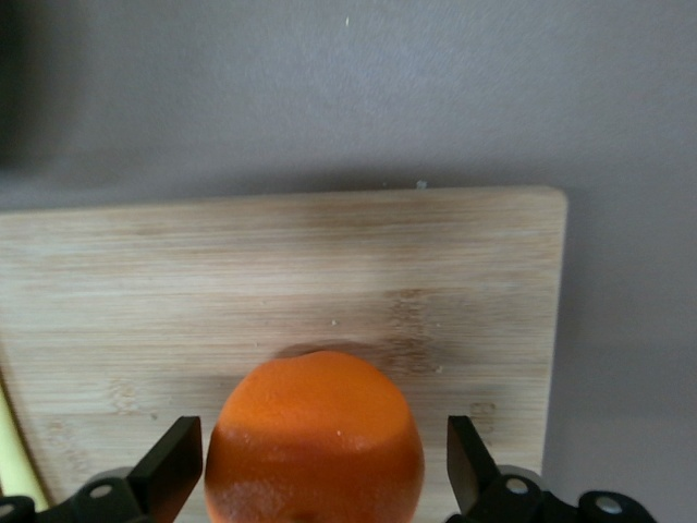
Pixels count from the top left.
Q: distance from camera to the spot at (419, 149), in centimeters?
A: 15.5 centimetres
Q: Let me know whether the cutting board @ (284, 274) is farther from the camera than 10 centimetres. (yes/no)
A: Yes
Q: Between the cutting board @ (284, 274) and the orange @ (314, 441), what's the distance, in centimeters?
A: 6.2 centimetres
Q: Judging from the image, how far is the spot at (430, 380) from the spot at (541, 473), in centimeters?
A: 7.9 centimetres
